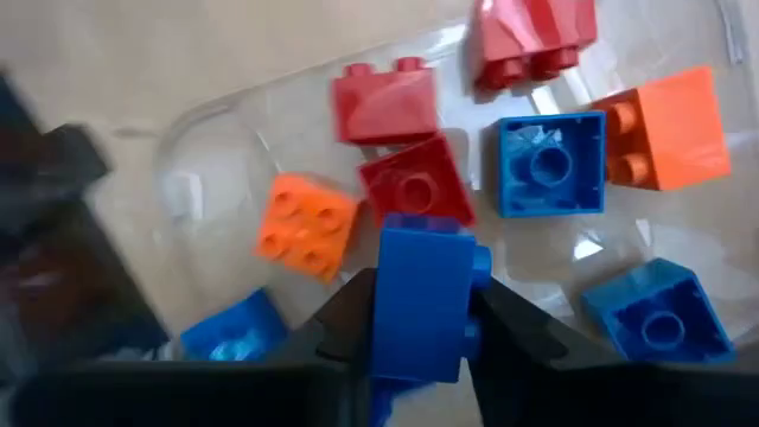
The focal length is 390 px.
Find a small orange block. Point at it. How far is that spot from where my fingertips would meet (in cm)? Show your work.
Where the fingertips would meet: pixel (419, 281), depth ≈ 10.9 cm
Small orange block: pixel (304, 233), depth ≈ 13.7 cm
Forward = object depth − fingertip depth = 13.7 − 10.9 = 2.8 cm
Right of the fingertips ≈ -3.8 cm
Down from the fingertips ≈ -1.2 cm
Straight-line distance = √(forward² + right² + down²) = √(2.8² + (-3.8)² + (-1.2)²) = 4.9 cm
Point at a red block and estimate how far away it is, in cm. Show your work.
Position in the image: (412, 183)
Edge pixels: (373, 209), (458, 178)
Size in the image = √((458 − 373)² + (209 − 178)²) = 90 px
Physical size ≈ 3.0 cm
Distance = focal length × physical size / size in the image = 390 × 3.0 / 90 = 13.0 cm
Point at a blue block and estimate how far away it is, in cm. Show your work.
Position in the image: (552, 146)
Edge pixels: (501, 165), (604, 163)
Size in the image = √((604 − 501)² + (165 − 163)²) = 103 px
Physical size ≈ 3.1 cm
Distance = focal length × physical size / size in the image = 390 × 3.1 / 103 = 11.7 cm
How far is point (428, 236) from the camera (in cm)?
7.8
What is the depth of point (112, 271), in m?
0.174
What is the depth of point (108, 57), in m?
0.161
